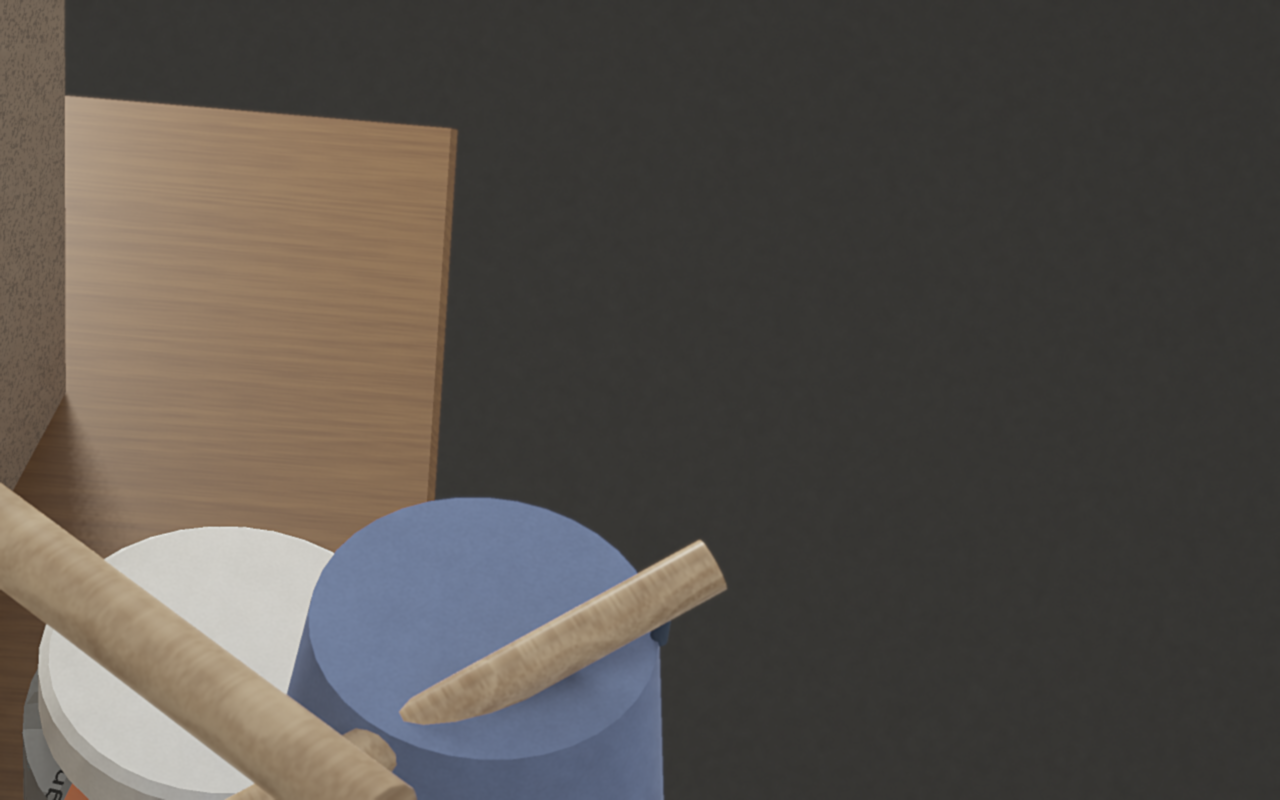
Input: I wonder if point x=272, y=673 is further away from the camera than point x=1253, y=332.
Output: no
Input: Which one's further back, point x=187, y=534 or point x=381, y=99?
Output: point x=381, y=99
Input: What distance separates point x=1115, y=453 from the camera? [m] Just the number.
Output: 2.09
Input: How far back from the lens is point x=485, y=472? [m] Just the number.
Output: 2.03
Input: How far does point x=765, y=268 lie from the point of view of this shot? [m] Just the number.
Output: 2.17
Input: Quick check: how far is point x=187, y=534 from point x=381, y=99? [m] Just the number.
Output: 1.51
